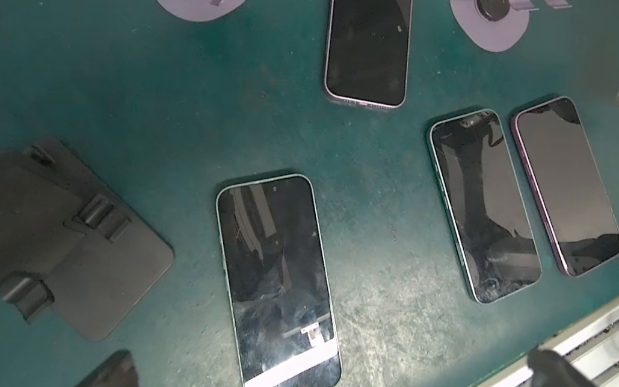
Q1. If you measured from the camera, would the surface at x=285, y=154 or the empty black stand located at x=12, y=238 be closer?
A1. The empty black stand located at x=12, y=238

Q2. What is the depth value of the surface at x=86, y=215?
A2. 24.4 centimeters

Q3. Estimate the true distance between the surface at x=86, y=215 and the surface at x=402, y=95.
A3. 24.1 centimeters

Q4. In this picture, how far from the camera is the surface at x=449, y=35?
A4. 35.1 centimeters

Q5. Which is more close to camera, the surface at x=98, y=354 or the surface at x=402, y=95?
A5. The surface at x=98, y=354

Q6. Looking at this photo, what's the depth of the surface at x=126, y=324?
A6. 28.6 centimeters

